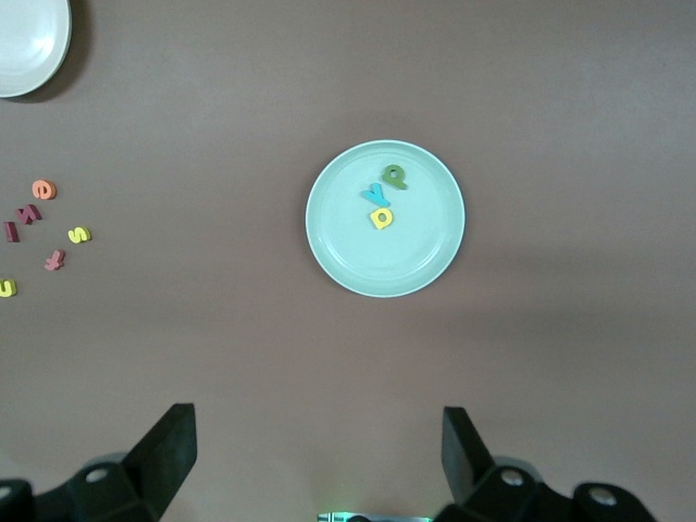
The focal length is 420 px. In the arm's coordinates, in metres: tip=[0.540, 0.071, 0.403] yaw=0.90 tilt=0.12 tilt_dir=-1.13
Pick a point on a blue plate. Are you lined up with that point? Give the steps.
Blue plate: pixel (383, 250)
Going straight down, the gripper lands at: (356, 239)
Error right in the image ≈ 0.035 m
Error up in the image ≈ -0.015 m
Image right, in the arm's axes = (cos(yaw), sin(yaw)) = (cos(0.90), sin(0.90)) = (0.622, 0.783)
Image up, in the arm's axes = (-sin(yaw), cos(yaw)) = (-0.783, 0.622)
Move = error right · image right + error up · image up = 0.035 · (0.622, 0.783) + (-0.015) · (-0.783, 0.622) = (0.034, 0.018) m
Target = tip + move = (0.540, 0.071) + (0.034, 0.018) = (0.574, 0.089) m
Length of the move = √(0.034² + 0.018²) = 0.038 m
Lined up (within 0.02 m)? 0.038 ≥ 0.02, so no
